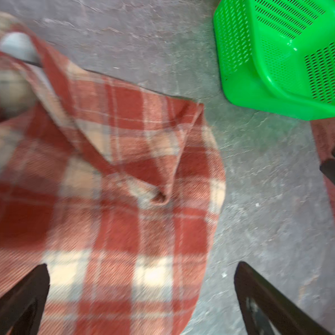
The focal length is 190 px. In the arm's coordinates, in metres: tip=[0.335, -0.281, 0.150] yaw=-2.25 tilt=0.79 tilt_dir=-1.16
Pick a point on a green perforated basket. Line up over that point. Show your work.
Green perforated basket: at (252, 96)
Where the gripper would land: (96, 245)
Error right in the picture ~ 0.256 m
Error up in the picture ~ 0.208 m
Picture right, in the arm's axes = (cos(yaw), sin(yaw)) = (cos(-2.25), sin(-2.25)) = (-0.628, -0.778)
Picture up, in the arm's axes = (-sin(yaw), cos(yaw)) = (0.778, -0.628)
Move = error right * picture right + error up * picture up = 0.256 * (-0.628, -0.778) + 0.208 * (0.778, -0.628) = (0.001, -0.330) m
Goal = tip + move = (0.335, -0.281) + (0.001, -0.330) = (0.336, -0.611) m
Distance to move = sqrt(0.001**2 + (-0.330)**2) = 0.330 m
Already lined up (within 0.02 m)? 0.330 >= 0.02, so no
